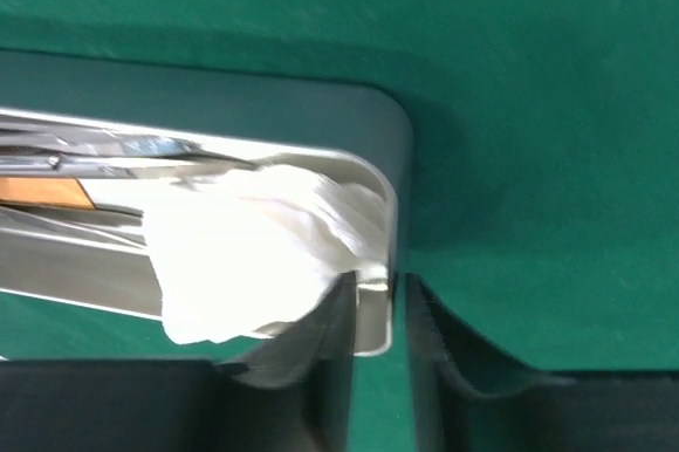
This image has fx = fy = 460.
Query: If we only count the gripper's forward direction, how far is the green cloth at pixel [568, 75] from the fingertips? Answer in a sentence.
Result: The gripper's remaining advance to be level with the green cloth is 1.5 centimetres.
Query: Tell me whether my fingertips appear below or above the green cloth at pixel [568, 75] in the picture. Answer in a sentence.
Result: In the picture, the fingertips are below the green cloth at pixel [568, 75].
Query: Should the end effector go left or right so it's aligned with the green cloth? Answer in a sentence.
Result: To bring the tool in line with the green cloth, nudge it right.
